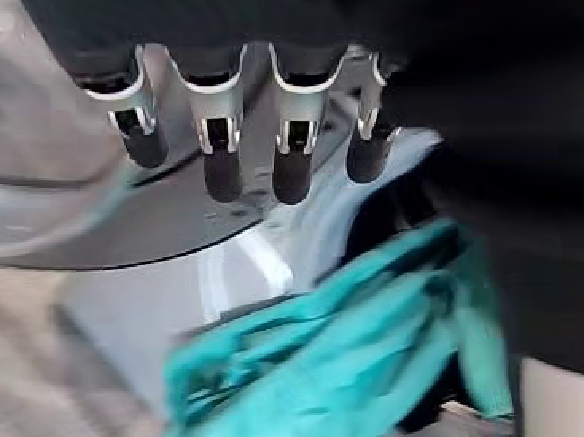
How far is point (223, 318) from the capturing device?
0.461 meters

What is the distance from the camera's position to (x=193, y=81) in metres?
0.130

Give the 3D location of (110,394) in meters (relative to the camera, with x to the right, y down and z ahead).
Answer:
(-0.211, 0.204, 0.546)

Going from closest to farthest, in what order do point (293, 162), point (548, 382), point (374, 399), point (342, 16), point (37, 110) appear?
point (342, 16)
point (548, 382)
point (293, 162)
point (37, 110)
point (374, 399)

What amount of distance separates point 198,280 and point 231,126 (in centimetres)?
32.4

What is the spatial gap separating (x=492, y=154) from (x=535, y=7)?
2.0 cm

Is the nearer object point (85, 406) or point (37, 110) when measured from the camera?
point (37, 110)

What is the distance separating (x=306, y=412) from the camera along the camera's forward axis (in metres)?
0.418

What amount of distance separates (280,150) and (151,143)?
40 millimetres

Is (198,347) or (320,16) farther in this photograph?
(198,347)

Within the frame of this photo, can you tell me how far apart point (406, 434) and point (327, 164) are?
254mm

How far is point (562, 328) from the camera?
9.1 cm

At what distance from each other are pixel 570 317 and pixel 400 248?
13.37 inches

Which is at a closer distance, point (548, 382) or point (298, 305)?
point (548, 382)

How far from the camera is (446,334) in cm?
42.2

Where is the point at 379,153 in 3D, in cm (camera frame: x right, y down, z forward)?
(3.0, -2.2, 18.2)

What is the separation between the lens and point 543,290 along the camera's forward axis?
0.087m

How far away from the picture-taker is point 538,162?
0.072m

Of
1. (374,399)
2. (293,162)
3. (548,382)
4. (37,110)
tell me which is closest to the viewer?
(548,382)

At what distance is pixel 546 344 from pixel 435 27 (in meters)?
0.063

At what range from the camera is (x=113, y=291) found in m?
0.529

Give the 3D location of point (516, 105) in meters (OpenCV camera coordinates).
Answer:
(0.027, -0.013, 0.066)

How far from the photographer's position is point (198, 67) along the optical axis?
0.114 meters
